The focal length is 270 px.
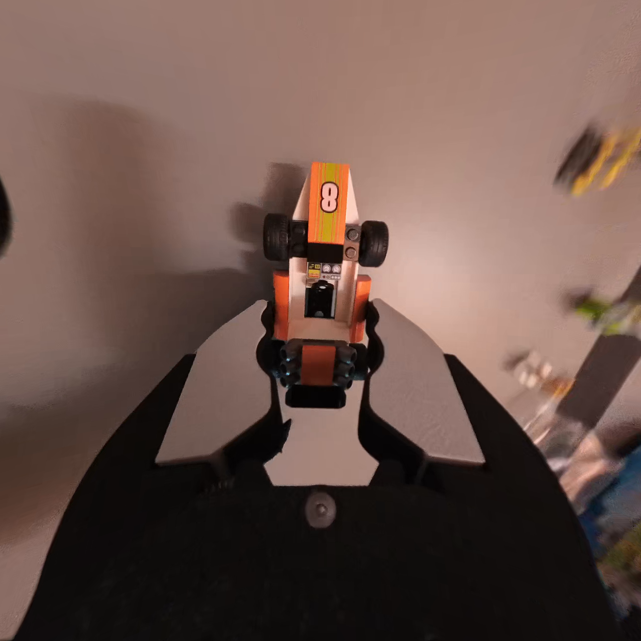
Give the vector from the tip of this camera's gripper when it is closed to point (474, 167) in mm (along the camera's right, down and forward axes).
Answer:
(92, -82, 16)

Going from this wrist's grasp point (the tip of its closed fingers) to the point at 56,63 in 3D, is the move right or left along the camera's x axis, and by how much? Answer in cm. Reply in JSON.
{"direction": "left", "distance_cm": 12.7}

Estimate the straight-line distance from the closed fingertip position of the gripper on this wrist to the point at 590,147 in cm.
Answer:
18.6

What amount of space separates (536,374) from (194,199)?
260 millimetres

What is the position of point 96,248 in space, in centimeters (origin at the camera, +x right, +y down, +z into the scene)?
(-13.2, -4.2, 15.8)

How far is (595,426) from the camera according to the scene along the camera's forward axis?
0.783 ft

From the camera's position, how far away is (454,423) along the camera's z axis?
0.07m

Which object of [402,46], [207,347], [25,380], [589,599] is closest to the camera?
[589,599]

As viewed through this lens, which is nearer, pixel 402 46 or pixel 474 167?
pixel 402 46

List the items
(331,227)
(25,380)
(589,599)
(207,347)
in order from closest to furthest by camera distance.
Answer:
1. (589,599)
2. (207,347)
3. (331,227)
4. (25,380)

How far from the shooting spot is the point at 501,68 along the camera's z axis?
0.14 meters

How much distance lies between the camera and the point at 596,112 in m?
0.15

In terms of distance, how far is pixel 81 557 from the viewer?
47 mm

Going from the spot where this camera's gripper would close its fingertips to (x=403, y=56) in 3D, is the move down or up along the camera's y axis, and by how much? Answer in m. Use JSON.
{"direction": "up", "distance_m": 0.128}

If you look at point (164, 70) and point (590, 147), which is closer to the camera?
point (164, 70)

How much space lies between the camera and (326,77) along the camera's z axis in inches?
5.50

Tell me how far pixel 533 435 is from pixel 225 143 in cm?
31.3

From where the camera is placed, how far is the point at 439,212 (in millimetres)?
167

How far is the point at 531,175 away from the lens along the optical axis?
0.16 meters

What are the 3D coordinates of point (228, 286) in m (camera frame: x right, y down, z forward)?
(-0.059, -0.022, 0.172)

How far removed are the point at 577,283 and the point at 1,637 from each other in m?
0.61

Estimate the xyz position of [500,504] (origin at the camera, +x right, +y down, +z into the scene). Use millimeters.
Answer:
(36, 37, 54)

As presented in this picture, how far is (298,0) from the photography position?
0.13 metres

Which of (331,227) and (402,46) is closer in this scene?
(331,227)

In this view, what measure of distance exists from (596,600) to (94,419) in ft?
0.85

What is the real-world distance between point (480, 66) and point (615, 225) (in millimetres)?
137

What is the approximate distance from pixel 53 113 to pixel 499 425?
0.23m
